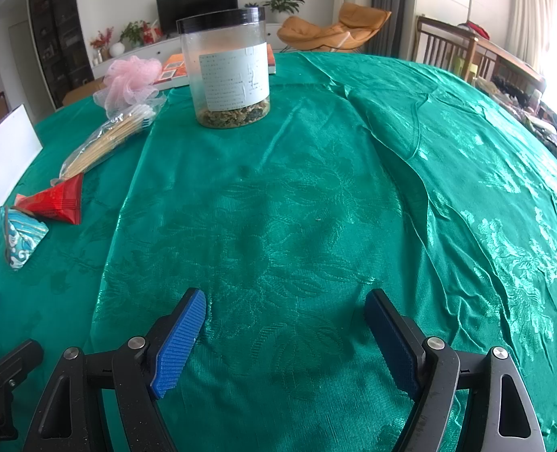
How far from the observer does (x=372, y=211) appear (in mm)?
150

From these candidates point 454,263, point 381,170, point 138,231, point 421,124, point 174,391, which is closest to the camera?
point 174,391

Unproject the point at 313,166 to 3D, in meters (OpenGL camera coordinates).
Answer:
(0.026, 0.045, -0.181)

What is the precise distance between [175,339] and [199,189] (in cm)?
11.6

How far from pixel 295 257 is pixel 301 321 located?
3.6cm

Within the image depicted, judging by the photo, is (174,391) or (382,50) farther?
(382,50)

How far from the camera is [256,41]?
17.2cm

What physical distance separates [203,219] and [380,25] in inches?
85.19

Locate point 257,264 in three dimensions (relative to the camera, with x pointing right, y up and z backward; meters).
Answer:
(-0.011, -0.020, -0.130)

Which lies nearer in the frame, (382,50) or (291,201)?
(291,201)

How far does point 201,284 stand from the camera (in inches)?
4.85

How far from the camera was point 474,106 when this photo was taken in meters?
0.30

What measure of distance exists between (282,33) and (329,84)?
70.33 inches

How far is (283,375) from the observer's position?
9.3 centimetres

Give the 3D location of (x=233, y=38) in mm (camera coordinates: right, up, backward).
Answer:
(-38, 153, -160)

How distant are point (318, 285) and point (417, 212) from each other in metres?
0.09

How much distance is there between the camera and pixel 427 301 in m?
0.11

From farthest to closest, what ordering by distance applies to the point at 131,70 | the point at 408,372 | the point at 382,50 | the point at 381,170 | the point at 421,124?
the point at 382,50
the point at 131,70
the point at 421,124
the point at 381,170
the point at 408,372

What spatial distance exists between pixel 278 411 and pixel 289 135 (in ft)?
0.66

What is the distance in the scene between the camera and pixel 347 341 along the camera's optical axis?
0.333 feet

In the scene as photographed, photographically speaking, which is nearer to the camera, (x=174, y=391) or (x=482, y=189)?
(x=174, y=391)

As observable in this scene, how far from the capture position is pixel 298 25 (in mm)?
1528

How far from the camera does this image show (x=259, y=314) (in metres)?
0.11
